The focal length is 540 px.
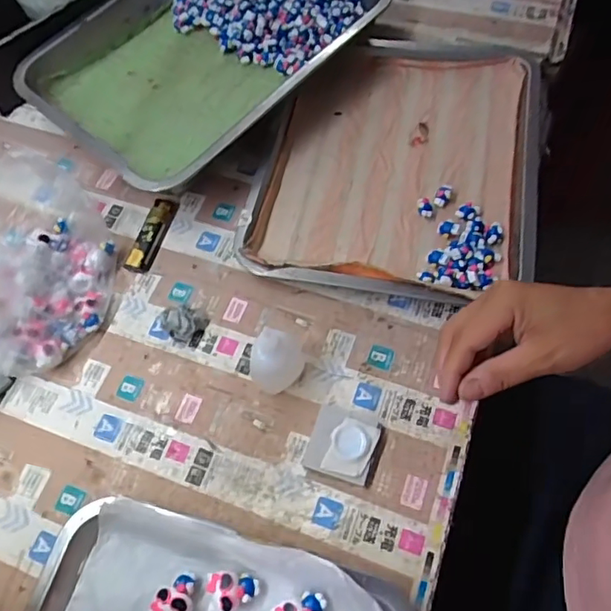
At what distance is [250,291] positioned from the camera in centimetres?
49.2

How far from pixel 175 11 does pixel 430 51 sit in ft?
0.930

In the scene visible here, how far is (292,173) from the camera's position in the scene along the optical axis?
54.2 cm

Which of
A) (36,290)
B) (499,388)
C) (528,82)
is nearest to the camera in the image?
(499,388)

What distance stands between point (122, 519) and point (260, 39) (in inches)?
18.57

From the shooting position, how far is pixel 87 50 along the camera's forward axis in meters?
0.586

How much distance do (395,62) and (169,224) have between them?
0.292m

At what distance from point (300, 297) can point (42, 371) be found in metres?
0.230

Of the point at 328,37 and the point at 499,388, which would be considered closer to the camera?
the point at 499,388

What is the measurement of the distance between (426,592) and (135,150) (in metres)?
0.467

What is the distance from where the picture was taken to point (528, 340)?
0.353 meters

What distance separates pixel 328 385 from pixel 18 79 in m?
0.439

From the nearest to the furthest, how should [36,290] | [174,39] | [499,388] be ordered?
[499,388] → [36,290] → [174,39]

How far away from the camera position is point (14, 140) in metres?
0.592

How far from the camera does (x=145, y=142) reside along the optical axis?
54.8cm

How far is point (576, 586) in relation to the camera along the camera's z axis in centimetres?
42.3

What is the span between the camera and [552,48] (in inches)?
21.85

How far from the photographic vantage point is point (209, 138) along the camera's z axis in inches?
22.15

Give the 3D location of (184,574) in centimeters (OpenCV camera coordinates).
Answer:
(-8.5, 19.0, 38.3)

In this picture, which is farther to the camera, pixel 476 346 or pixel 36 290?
pixel 36 290

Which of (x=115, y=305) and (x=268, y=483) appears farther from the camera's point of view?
(x=115, y=305)

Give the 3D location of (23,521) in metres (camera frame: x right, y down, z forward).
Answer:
(-0.215, 0.165, 0.414)

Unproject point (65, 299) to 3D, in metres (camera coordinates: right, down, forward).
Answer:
(-0.209, -0.006, 0.473)
